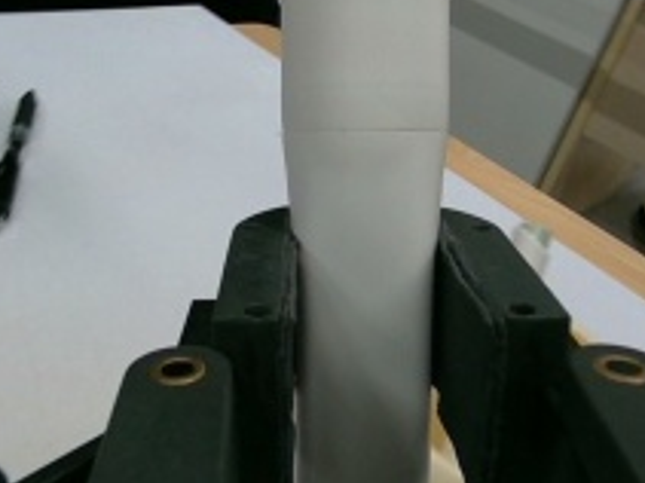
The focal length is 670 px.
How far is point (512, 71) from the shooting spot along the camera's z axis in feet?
4.996

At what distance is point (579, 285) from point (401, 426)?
1.182 feet

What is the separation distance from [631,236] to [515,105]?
1.736ft

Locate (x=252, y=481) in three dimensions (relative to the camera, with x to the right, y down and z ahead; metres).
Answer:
(-0.008, 0.028, 0.079)

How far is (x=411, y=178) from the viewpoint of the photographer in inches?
3.39

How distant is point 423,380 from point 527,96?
153.6 centimetres

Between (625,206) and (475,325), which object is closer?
(475,325)

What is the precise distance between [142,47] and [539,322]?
1.780ft

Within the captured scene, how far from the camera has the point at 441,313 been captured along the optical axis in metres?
0.092

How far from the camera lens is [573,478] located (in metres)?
0.070

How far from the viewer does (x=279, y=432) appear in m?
0.077

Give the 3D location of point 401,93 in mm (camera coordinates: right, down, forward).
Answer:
(10, -19, 84)

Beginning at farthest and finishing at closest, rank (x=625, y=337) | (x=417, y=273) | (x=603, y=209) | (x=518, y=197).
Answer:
(x=603, y=209)
(x=518, y=197)
(x=625, y=337)
(x=417, y=273)

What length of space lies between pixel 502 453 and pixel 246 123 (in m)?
0.431

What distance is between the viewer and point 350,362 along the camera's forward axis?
0.088 metres

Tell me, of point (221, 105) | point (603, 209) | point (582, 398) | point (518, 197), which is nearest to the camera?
point (582, 398)

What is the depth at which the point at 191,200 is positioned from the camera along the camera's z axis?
1.279ft

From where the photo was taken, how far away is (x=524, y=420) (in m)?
0.076

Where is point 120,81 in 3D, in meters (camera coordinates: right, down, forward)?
(-0.152, -0.121, 0.492)

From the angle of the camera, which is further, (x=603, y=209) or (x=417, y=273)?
(x=603, y=209)

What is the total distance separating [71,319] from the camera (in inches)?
11.50

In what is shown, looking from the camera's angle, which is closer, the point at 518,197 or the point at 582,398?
the point at 582,398

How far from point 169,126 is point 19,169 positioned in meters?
0.113
